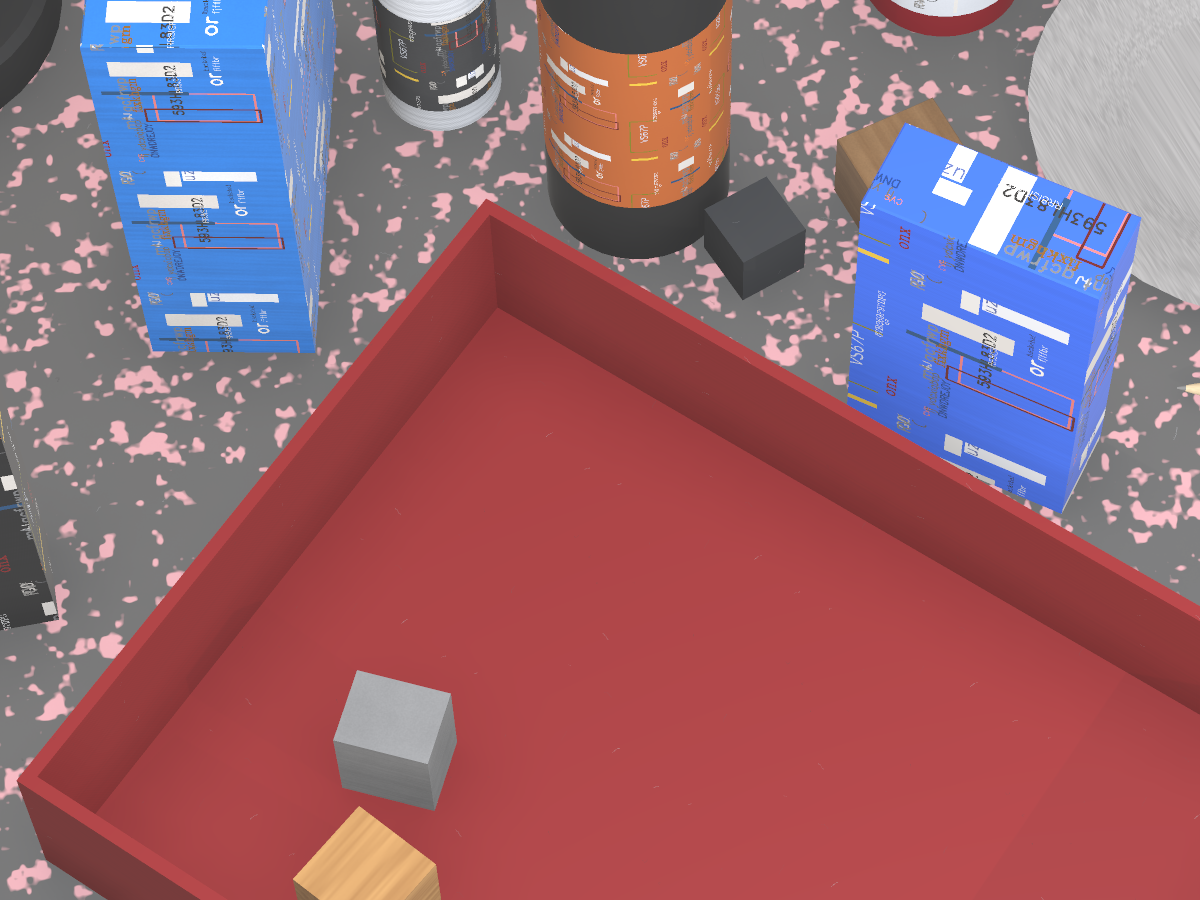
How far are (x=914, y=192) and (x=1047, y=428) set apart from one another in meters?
0.126

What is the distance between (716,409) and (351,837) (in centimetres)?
23.5

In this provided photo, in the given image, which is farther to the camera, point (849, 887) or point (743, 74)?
point (743, 74)

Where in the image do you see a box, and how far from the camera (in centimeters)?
[218, 162], 150.1 centimeters

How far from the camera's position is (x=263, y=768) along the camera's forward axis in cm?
153.7

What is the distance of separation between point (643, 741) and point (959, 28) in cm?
35.5

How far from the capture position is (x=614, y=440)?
160.2cm

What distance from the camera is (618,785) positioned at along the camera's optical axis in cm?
153.0

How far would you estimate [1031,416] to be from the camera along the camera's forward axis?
1.531m

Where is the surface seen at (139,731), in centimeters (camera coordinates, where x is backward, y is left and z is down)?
(-152.5, 17.6, 10.8)

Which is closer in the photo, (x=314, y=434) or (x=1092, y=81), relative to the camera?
(x=314, y=434)

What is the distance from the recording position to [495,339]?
63.99 inches

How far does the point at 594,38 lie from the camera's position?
59.43 inches

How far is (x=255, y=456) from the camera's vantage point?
1.605 metres

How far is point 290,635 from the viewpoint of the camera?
61.55 inches

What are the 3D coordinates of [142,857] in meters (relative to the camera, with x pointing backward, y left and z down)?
(-1.442, 0.165, 0.147)

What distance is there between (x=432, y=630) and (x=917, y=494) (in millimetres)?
197
